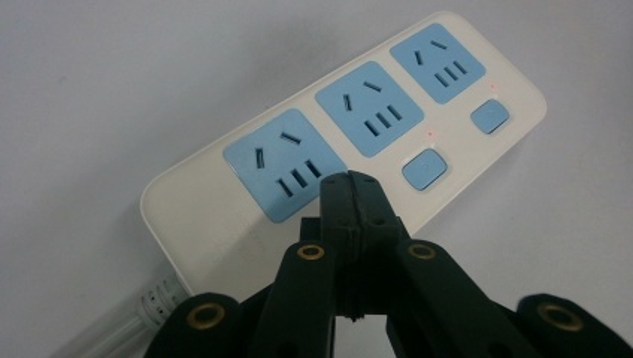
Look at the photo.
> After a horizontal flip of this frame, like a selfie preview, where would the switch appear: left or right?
Left
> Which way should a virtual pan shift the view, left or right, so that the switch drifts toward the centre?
Right
